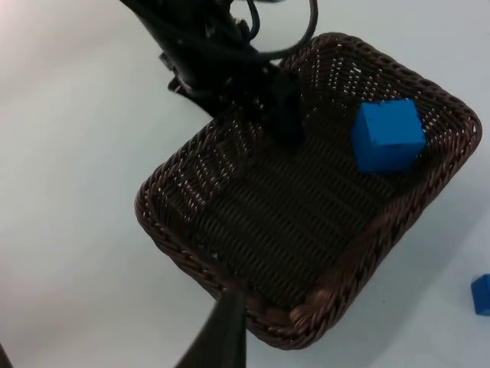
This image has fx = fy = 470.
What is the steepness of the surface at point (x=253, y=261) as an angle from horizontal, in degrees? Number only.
2
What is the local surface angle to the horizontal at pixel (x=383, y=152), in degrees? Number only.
90
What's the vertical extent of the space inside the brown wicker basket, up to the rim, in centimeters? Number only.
5.8
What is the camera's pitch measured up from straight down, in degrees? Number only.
31
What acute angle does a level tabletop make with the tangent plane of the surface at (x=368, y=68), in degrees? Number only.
71
